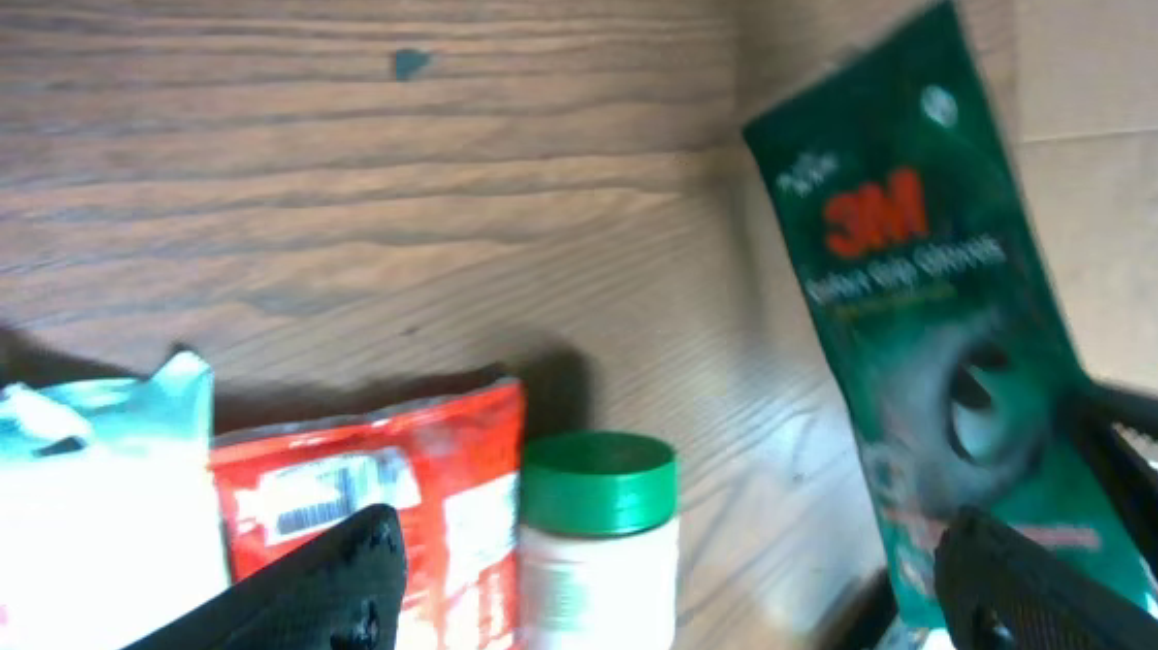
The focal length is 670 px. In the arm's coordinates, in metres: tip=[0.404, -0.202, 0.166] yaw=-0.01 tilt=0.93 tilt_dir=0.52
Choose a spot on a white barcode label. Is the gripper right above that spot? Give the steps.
White barcode label: pixel (479, 508)
Going straight down, the gripper lands at: (243, 394)
Gap right in the picture ≈ 0.065 m
Gap up in the picture ≈ -0.045 m
Picture right, in the arm's axes = (cos(yaw), sin(yaw)) = (cos(-0.01), sin(-0.01)) = (1.000, -0.010)
Picture up, in the arm's axes = (-sin(yaw), cos(yaw)) = (0.010, 1.000)
Move = gap right * picture right + gap up * picture up = 0.065 * (1.000, -0.010) + (-0.045) * (0.010, 1.000) = (0.065, -0.046) m
Goal = tip + move = (0.404, -0.202) + (0.065, -0.046) = (0.469, -0.248) m
Distance to move = sqrt(0.065^2 + (-0.046)^2) = 0.080 m
Lined up (within 0.02 m)? 0.080 >= 0.02, so no
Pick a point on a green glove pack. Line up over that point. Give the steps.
Green glove pack: pixel (878, 149)
Going straight down, the gripper lands at: (243, 394)
Gap right in the picture ≈ 0.225 m
Gap up in the picture ≈ 0.098 m
Picture right, in the arm's axes = (cos(yaw), sin(yaw)) = (cos(-0.01), sin(-0.01)) = (1.000, -0.010)
Picture up, in the arm's axes = (-sin(yaw), cos(yaw)) = (0.010, 1.000)
Move = gap right * picture right + gap up * picture up = 0.225 * (1.000, -0.010) + 0.098 * (0.010, 1.000) = (0.226, 0.096) m
Goal = tip + move = (0.404, -0.202) + (0.226, 0.096) = (0.630, -0.106) m
Distance to move = sqrt(0.226^2 + 0.096^2) = 0.246 m
Lined up already (within 0.02 m)? 0.246 >= 0.02, so no
